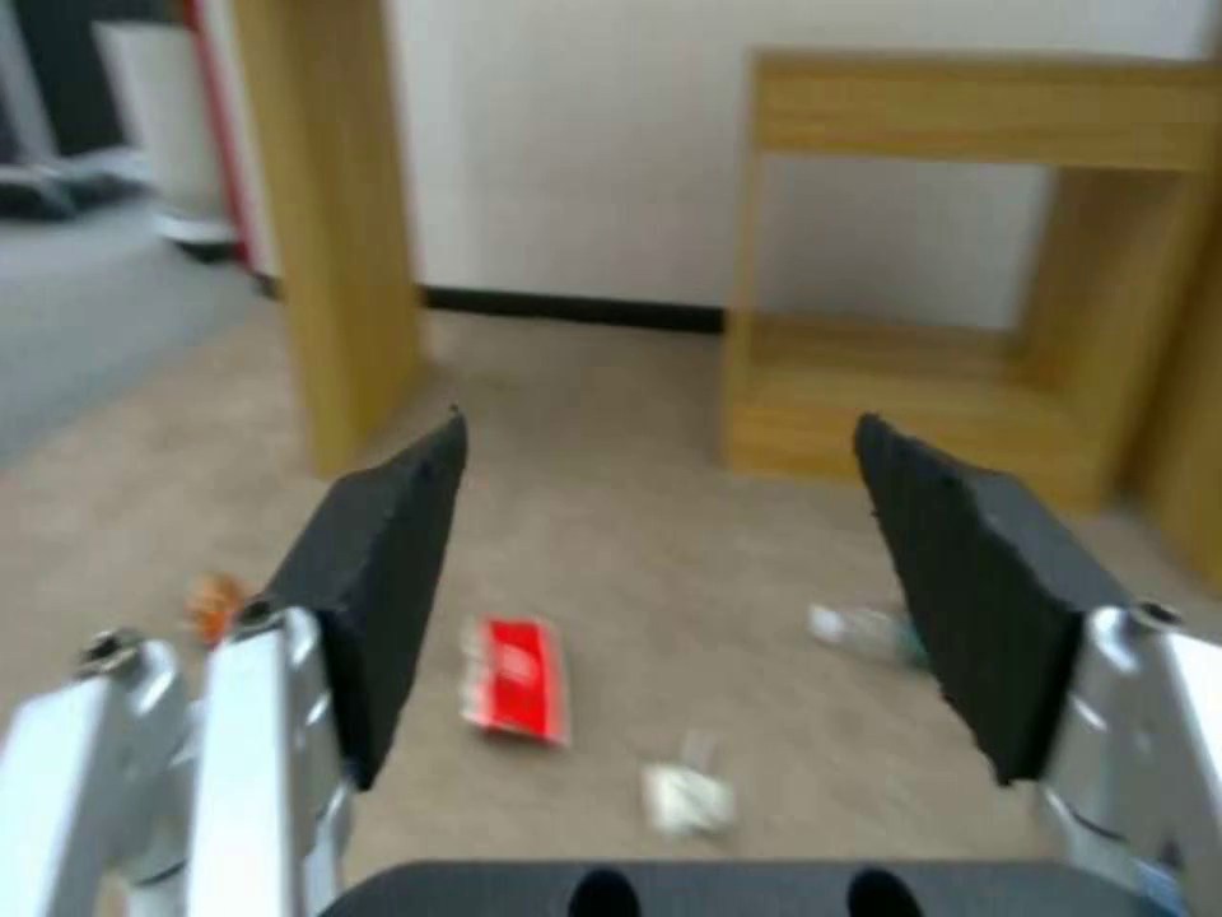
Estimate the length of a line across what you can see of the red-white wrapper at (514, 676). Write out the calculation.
Actual size ≈ 12.0 cm
Edge pixels: (514, 620), (514, 734)
Size in pixels = 734 - 620 = 114 px
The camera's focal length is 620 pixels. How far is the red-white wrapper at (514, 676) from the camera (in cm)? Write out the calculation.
Distance = focal length * actual size / size in pixels = 620 * 12.0 / 114 = 65.3 cm
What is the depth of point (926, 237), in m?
1.307
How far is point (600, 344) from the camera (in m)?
1.411
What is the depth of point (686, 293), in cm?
143.3
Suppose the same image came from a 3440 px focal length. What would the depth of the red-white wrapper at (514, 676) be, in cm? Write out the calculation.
Distance = focal length * actual size / size in pixels = 3440 * 12.0 / 114 = 362.1 cm
